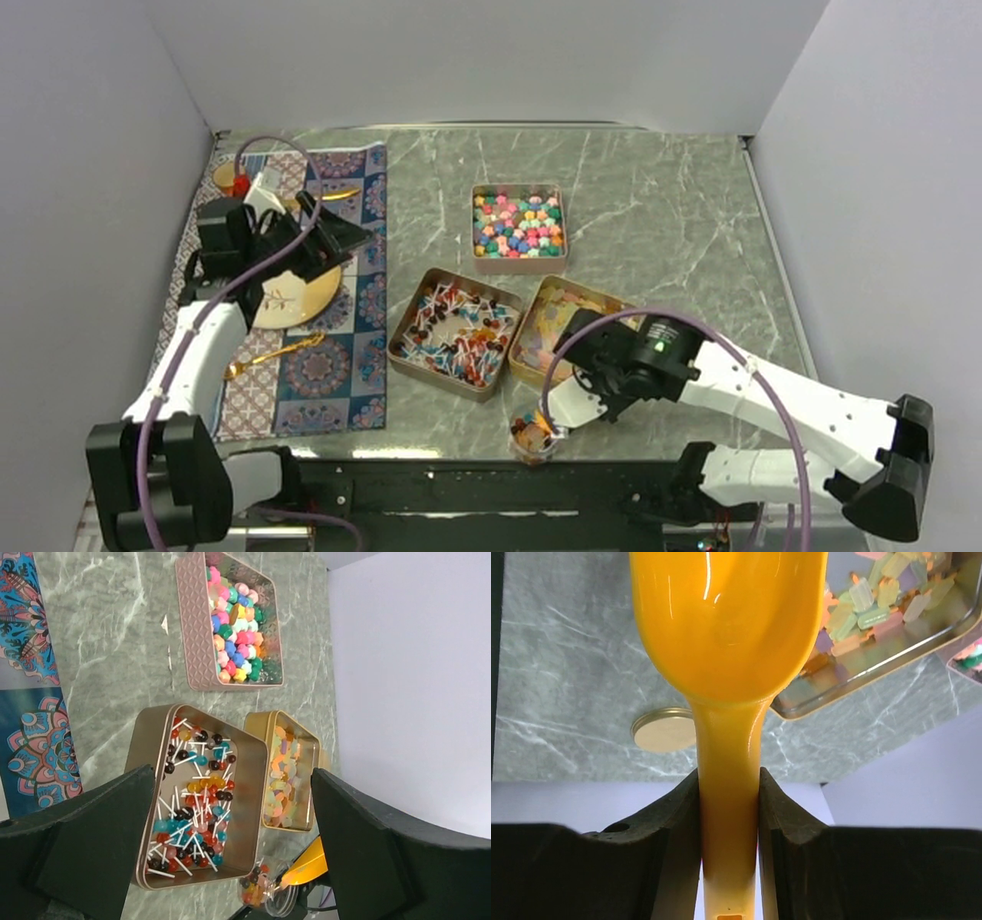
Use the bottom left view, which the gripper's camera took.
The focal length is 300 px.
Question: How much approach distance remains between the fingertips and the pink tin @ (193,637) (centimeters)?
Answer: About 25.4 cm, forward only.

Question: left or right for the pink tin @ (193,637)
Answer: I'd say left.

